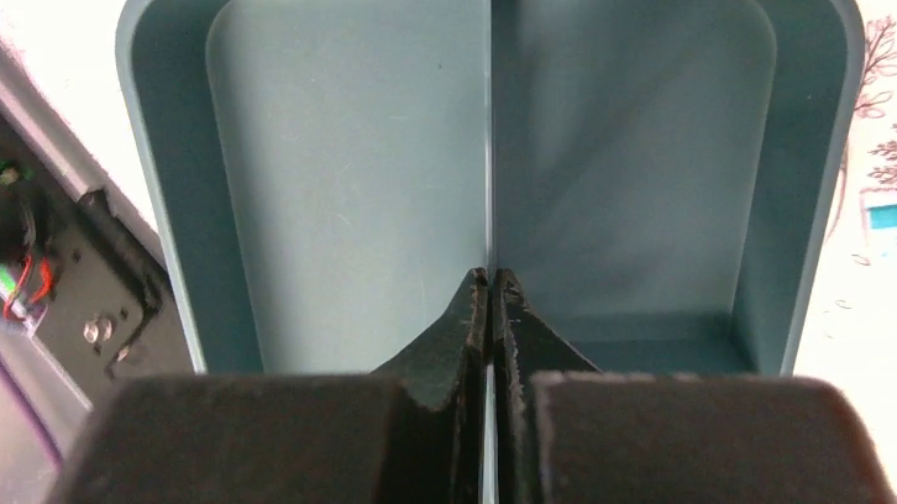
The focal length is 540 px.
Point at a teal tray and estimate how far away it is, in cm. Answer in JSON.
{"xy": [556, 115], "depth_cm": 14.1}
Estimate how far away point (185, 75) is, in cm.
12.9
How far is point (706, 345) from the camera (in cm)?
16.5
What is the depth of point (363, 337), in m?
0.165
